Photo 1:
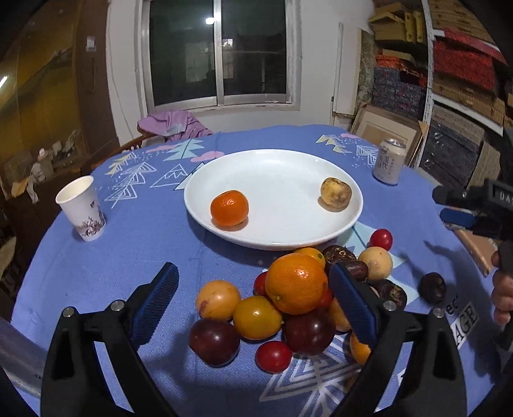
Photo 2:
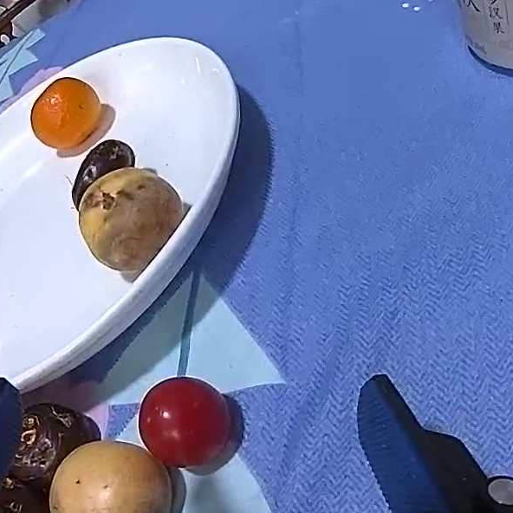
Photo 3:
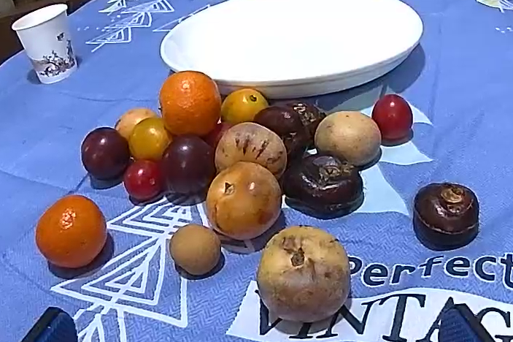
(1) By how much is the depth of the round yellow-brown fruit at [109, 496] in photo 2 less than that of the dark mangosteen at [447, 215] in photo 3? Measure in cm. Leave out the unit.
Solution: 7.0
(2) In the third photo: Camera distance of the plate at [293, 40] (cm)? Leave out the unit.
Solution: 46.0
